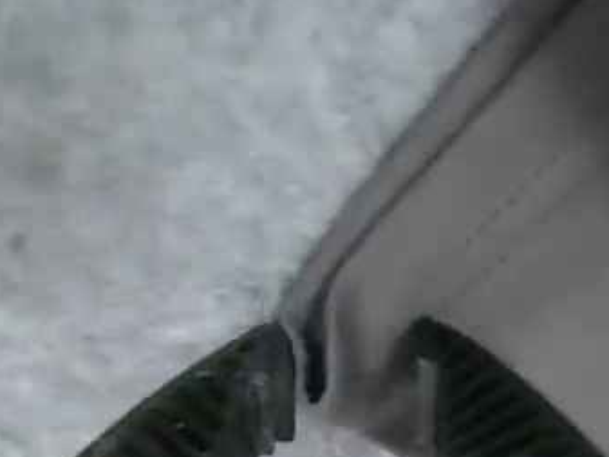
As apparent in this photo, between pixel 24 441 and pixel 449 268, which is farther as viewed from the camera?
pixel 24 441

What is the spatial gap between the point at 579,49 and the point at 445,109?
0.017 metres

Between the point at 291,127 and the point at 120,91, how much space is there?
2.3 cm

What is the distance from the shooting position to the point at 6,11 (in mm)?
105

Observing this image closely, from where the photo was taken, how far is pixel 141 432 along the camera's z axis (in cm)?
10.4

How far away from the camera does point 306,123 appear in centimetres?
10.7

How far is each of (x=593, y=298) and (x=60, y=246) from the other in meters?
0.076

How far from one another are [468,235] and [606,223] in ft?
0.059

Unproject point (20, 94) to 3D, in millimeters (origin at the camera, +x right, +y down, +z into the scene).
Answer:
(-37, -17, 110)

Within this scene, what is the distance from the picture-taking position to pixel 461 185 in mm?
109

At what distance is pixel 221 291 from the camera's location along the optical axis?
12.2cm

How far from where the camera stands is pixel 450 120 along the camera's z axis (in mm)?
104

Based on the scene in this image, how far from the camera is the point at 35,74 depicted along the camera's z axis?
108mm

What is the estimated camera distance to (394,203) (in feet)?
0.367

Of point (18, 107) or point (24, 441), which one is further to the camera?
point (24, 441)

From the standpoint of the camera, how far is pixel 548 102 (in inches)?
4.03

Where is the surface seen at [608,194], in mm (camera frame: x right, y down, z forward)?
(40, -5, 107)

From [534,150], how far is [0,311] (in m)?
0.083

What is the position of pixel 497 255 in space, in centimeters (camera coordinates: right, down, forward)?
(2.6, 0.4, 11.0)

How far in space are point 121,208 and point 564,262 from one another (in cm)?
6.1
